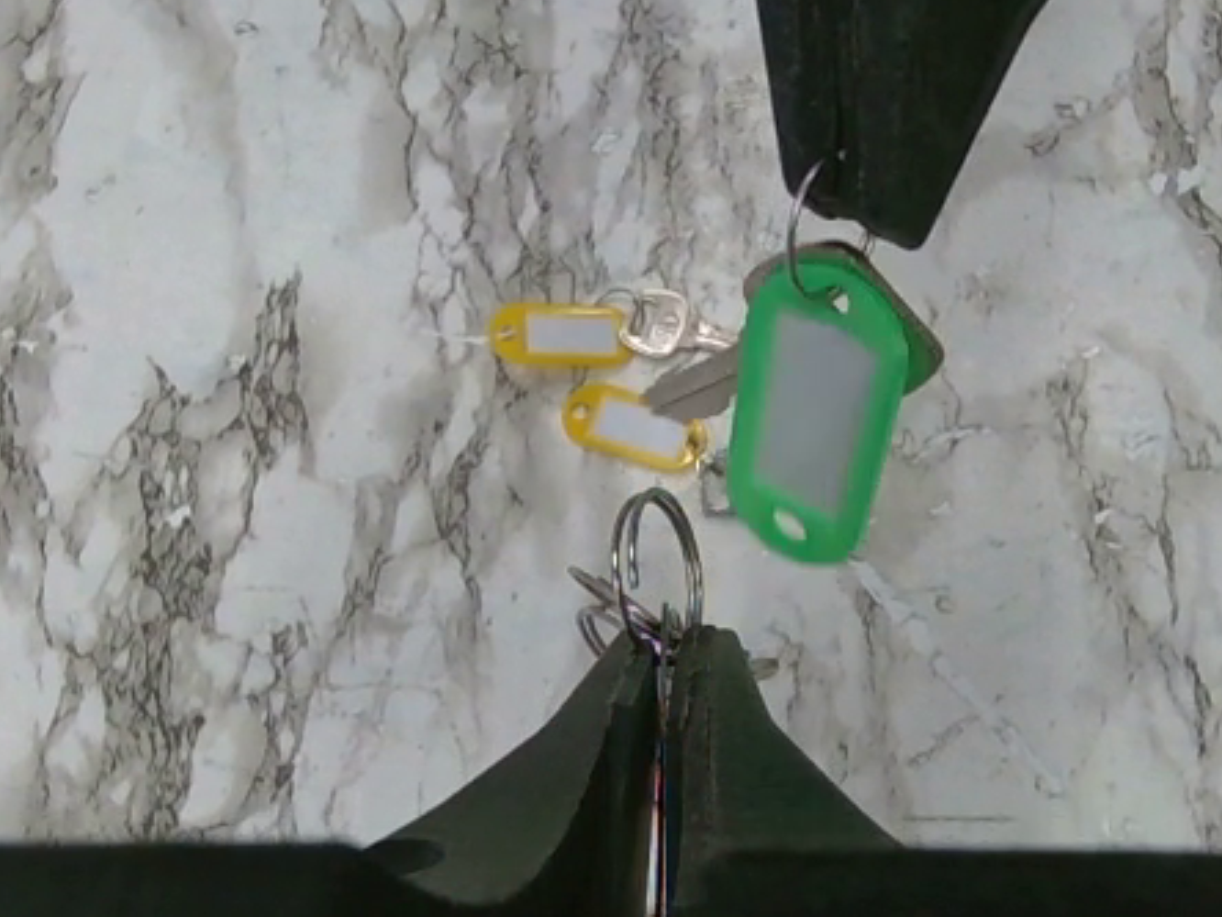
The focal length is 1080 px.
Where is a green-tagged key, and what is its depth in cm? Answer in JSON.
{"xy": [821, 342], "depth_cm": 13.1}
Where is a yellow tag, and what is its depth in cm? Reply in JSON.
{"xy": [609, 422], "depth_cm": 35.2}
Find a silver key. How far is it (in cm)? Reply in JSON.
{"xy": [664, 326], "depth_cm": 36.0}
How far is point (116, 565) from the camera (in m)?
0.351
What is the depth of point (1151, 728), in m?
0.325
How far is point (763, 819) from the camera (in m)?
0.083
